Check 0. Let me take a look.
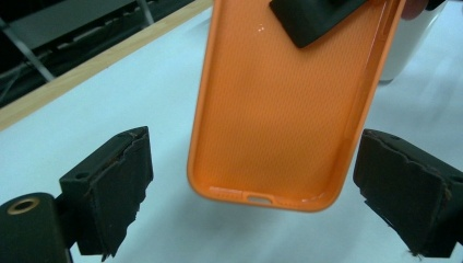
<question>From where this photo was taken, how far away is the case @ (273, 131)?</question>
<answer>approximately 11.6 cm</answer>
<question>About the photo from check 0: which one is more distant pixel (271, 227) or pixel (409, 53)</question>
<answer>pixel (409, 53)</answer>
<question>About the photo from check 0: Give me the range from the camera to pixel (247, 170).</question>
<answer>approximately 12.0 cm</answer>
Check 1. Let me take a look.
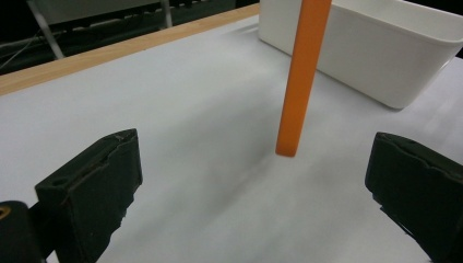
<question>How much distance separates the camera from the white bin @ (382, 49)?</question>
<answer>approximately 27.9 cm</answer>
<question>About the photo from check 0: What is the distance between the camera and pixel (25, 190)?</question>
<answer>approximately 23.7 cm</answer>
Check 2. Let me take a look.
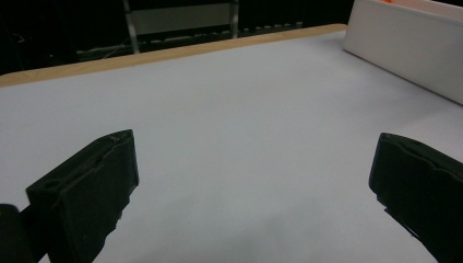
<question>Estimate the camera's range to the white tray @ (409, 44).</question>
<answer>approximately 35.3 cm</answer>
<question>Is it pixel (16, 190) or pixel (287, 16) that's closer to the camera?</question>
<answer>pixel (16, 190)</answer>
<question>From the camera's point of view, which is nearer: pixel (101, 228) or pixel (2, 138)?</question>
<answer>pixel (101, 228)</answer>
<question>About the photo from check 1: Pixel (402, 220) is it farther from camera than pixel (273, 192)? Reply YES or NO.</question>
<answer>NO</answer>
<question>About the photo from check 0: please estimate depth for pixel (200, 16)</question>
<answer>approximately 43.9 cm</answer>
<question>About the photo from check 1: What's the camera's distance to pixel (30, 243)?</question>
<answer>approximately 4.8 cm</answer>
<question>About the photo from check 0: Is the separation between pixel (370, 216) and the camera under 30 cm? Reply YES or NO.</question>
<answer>YES</answer>
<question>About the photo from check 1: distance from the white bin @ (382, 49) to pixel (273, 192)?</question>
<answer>approximately 21.6 cm</answer>
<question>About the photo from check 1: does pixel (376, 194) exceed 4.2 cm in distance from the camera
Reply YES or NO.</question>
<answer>YES</answer>
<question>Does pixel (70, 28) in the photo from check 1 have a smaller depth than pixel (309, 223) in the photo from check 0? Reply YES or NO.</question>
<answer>NO</answer>
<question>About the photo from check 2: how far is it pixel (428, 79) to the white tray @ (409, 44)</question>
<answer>approximately 5.9 cm</answer>
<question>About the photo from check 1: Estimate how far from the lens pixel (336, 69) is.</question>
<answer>approximately 33.5 cm</answer>
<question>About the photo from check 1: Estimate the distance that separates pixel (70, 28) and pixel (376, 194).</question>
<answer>approximately 223.5 cm</answer>
